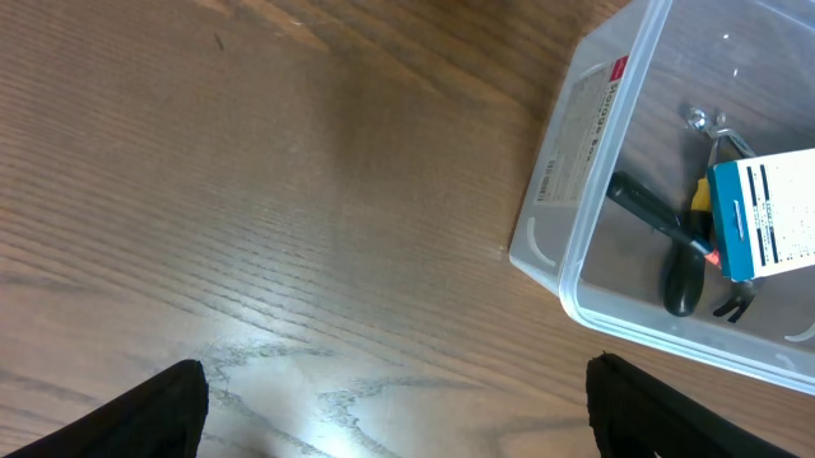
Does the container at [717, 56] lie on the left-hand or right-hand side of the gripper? Right
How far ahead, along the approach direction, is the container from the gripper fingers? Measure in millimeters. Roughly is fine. Roughly 253 millimetres
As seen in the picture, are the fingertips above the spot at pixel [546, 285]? No
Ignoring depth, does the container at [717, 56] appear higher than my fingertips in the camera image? Yes
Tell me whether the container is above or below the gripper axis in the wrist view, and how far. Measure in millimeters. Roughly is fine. Up by 55 millimetres
